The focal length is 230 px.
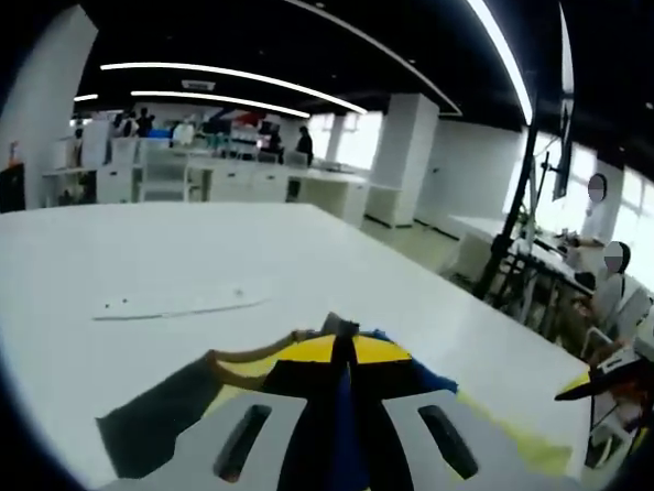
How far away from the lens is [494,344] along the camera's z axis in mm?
322

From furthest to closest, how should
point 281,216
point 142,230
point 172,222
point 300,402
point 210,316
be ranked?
1. point 281,216
2. point 172,222
3. point 142,230
4. point 210,316
5. point 300,402

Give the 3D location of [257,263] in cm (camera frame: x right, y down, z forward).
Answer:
(-14.3, 3.7, 46.4)

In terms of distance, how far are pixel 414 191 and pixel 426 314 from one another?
422.8 centimetres

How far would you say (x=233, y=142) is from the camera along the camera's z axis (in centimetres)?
496.4

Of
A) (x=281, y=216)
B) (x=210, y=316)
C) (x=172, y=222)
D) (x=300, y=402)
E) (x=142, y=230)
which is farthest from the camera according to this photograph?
(x=281, y=216)

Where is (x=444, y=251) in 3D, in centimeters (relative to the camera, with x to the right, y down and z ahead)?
(186.5, 10.7, 340.7)

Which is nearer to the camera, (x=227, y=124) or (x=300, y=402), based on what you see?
(x=300, y=402)

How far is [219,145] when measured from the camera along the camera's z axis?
4.872m

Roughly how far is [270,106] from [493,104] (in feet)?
17.952

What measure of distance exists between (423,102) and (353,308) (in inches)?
177.47

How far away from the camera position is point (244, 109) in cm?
538.8

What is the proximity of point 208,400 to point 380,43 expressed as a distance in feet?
11.144

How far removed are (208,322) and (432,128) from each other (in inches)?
190.99

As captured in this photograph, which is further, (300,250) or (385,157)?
(385,157)

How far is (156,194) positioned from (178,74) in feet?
15.227

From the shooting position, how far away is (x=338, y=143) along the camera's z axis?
576.3 centimetres

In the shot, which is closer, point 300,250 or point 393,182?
point 300,250

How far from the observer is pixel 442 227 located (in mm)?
4432

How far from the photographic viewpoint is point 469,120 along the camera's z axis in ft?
12.058

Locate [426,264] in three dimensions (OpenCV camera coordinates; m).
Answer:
(1.240, 0.247, 2.734)

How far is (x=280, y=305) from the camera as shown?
356 millimetres

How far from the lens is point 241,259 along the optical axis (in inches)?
18.31
